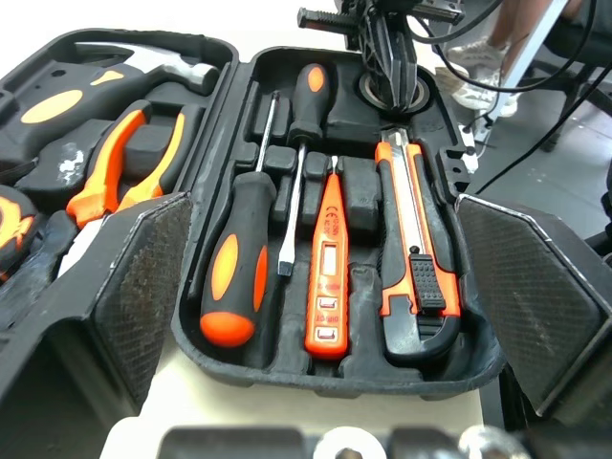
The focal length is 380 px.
[request] How much further from the lens than the point at (454, 308) is the point at (382, 110)? [mm] Just the number.
[reply] 101
[request] Checking: how far is the point at (504, 244) from my camera right now? [mm] Just the number.
[reply] 77
[request] I want to know how far the point at (533, 378) is from the camera. [mm] Just the number.
[reply] 68
[request] Work out how far the point at (291, 253) is from the camera's viewpoint. [mm] Just the number.
[reply] 196
[request] Camera distance of the point at (58, 133)? [mm] Just the number.
[reply] 236
[request] I'd like the distance from the camera to the point at (138, 216). [mm] Just the number.
[reply] 72
[request] How far is the point at (533, 378) from the point at (138, 216)? [mm] Just the number.
[reply] 80
